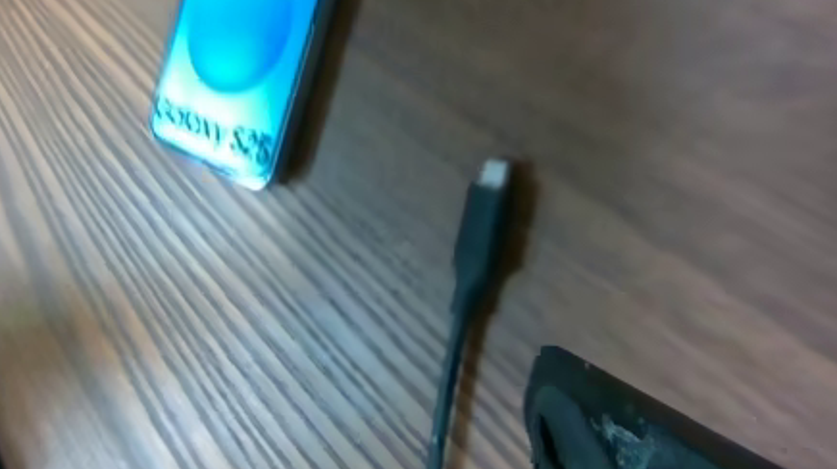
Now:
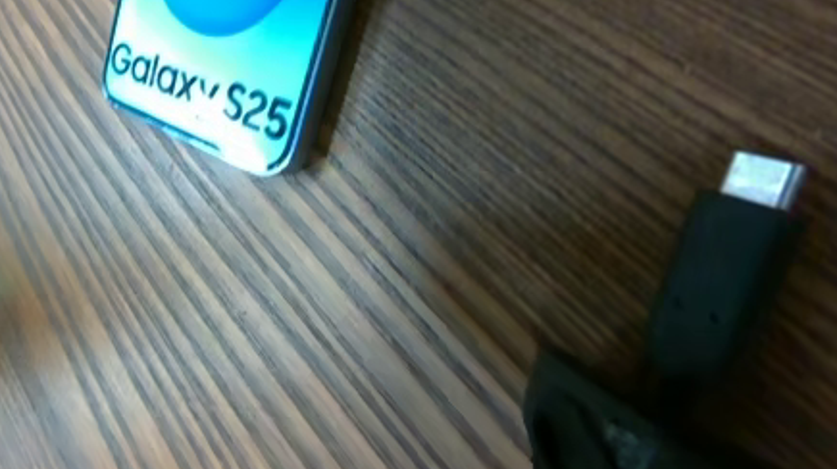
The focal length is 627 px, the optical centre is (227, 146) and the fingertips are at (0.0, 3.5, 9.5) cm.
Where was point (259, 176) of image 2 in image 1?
[253, 190]
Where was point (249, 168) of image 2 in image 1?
[247, 184]
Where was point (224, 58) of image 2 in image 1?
[232, 109]
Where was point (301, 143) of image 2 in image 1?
[277, 167]
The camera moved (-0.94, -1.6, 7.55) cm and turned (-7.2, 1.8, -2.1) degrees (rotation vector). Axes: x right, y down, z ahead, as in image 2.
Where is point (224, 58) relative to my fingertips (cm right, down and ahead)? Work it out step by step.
In image 1: (232, 109)
Lens distortion: too large to triangulate
Depth by eye: about 13.9 cm
Right of the camera = (x - centre x) * depth / focal length = (224 - 227) * 13.9 / 627 = -0.1 cm
Down from the camera = (y - centre y) * depth / focal length = (58 - 146) * 13.9 / 627 = -2.0 cm
Offset = (right, down, depth) - fingertips = (-0.1, -2.0, 13.9) - (0.0, 3.5, 9.5) = (-0.1, -5.5, 4.4) cm
Between the fingers? no
